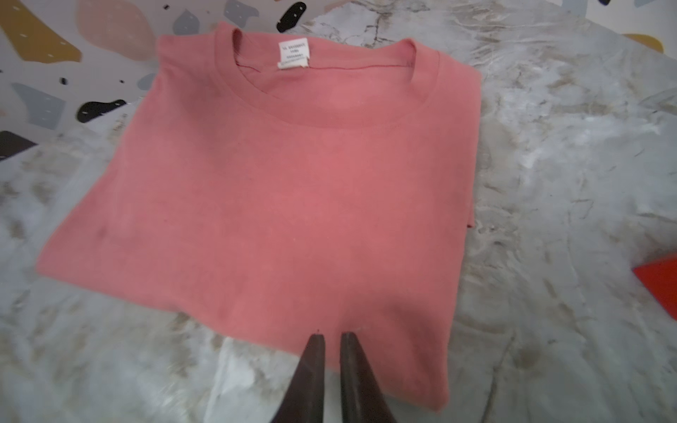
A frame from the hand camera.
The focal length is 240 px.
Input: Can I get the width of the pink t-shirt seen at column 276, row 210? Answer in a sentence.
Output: Measured across, the pink t-shirt seen at column 276, row 210 comes to 263 mm.
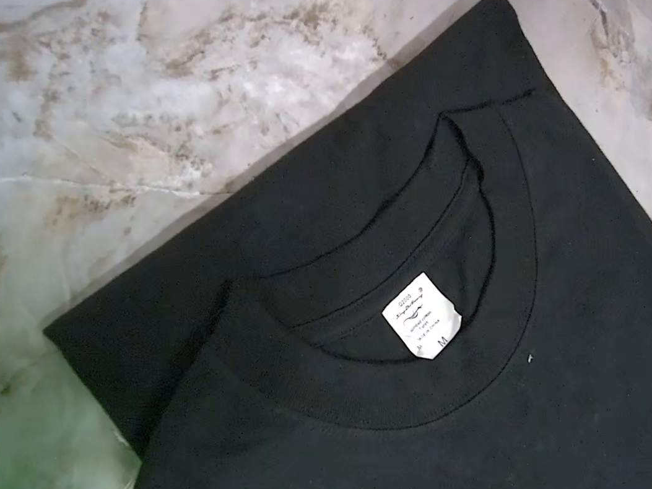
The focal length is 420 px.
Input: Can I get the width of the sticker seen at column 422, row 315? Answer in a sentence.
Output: Measured across, the sticker seen at column 422, row 315 comes to 32 mm.
